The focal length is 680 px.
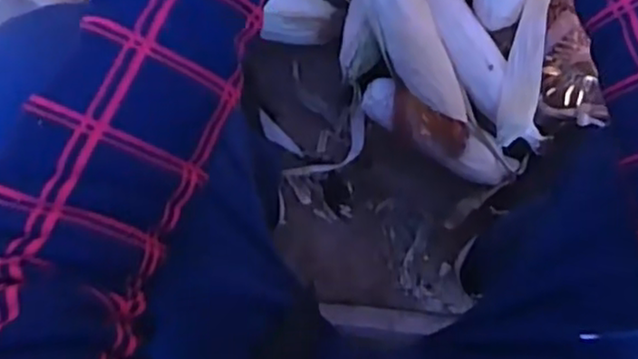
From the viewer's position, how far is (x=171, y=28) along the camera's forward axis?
30.2 cm

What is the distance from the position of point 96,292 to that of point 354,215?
52.5cm

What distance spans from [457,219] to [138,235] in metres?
0.505

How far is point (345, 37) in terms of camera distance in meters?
0.719

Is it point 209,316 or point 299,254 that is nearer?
point 209,316

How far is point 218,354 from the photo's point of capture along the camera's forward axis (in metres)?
0.412

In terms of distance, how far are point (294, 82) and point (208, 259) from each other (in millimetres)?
379

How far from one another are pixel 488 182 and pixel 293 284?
349 millimetres

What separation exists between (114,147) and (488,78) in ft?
1.557

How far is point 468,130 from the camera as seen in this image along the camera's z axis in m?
0.699

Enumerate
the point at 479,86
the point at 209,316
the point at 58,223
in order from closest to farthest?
the point at 58,223 < the point at 209,316 < the point at 479,86

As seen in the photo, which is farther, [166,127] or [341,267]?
[341,267]

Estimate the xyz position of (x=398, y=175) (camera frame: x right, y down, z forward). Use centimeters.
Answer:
(9.2, -0.5, 78.8)

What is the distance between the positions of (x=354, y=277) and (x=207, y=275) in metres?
0.414

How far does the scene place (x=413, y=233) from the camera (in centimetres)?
80.2

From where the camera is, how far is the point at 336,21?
72.2 cm

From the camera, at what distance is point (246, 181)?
1.460ft

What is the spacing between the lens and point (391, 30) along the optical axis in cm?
65.1

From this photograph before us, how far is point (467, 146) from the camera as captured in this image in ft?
2.334

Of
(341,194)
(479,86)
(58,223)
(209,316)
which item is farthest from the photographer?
(341,194)

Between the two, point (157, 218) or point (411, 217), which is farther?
point (411, 217)

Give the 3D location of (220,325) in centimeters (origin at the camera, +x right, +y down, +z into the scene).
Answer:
(-5.4, 8.3, 41.6)

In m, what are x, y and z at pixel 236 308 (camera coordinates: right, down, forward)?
(-0.046, 0.075, 0.423)
